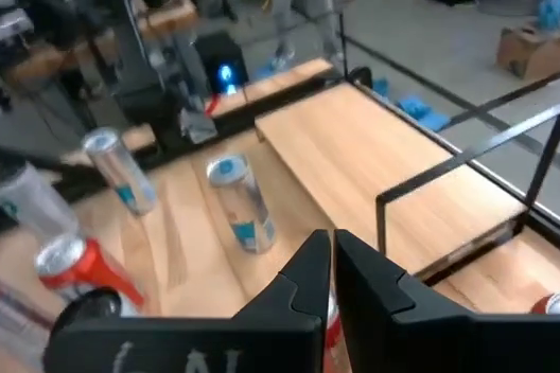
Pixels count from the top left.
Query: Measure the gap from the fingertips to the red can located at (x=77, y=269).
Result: ~13.8 in.
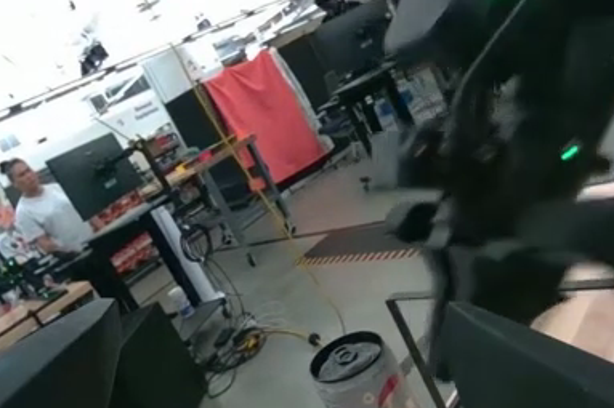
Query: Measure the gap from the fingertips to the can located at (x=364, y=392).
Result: ~9.6 in.
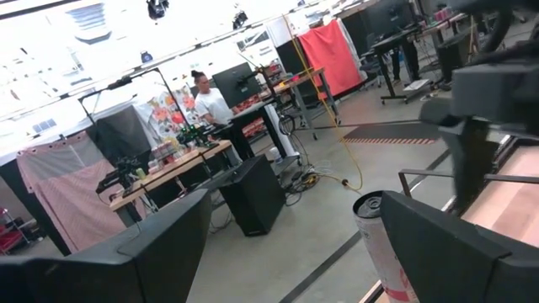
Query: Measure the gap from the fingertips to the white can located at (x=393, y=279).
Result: ~11.2 in.
